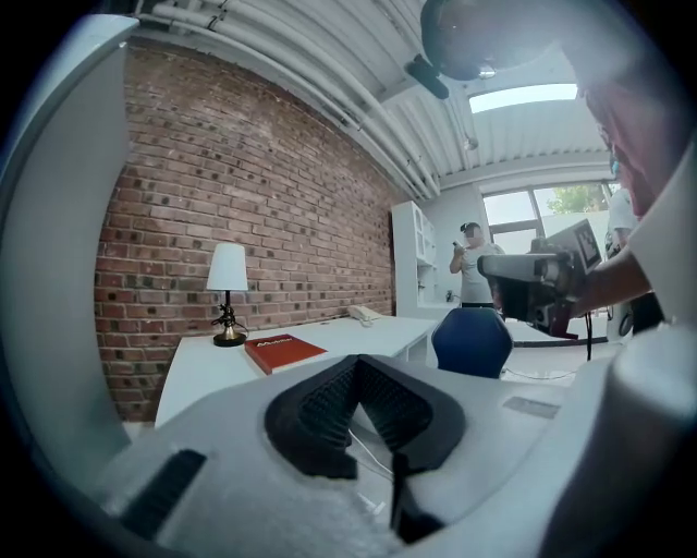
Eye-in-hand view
What distance is the point at (x=274, y=343) from the camera at?
(a) 0.1 m
(b) 0.5 m
(c) 0.2 m
-> b
How much distance separates the camera from the lamp located at (x=228, y=291)?
(a) 1.1 m
(b) 0.6 m
-> b
Along the viewing direction, how far away is the point at (x=323, y=193)?
(a) 2.5 m
(b) 1.1 m
-> b
Camera-to-point at (x=398, y=273) range?
(a) 1.8 m
(b) 3.0 m
-> a
What depth would a depth sensor at the camera report for the point at (x=430, y=273)?
(a) 1.0 m
(b) 2.1 m
(c) 1.5 m
(d) 0.7 m
-> b
